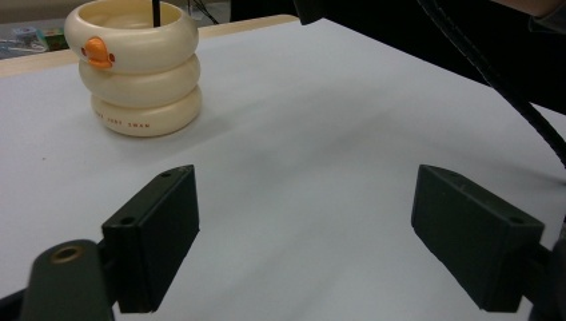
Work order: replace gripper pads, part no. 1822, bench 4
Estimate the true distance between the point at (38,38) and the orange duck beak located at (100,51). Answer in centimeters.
224 cm
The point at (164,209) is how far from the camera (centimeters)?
8 cm
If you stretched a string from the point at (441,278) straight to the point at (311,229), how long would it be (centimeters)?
10 cm
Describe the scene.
Two dark gripper jaws reach in over a pale tabletop. A cream, ringed container with an orange beak stands near the upper left, with something thin and dark sticking up from it. A dark shape and a cable cross the upper right.
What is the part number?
1822
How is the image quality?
Somewhat grainy and soft, but readable
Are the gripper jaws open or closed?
Open, with nothing between them
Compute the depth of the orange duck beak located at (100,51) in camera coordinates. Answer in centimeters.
21 cm
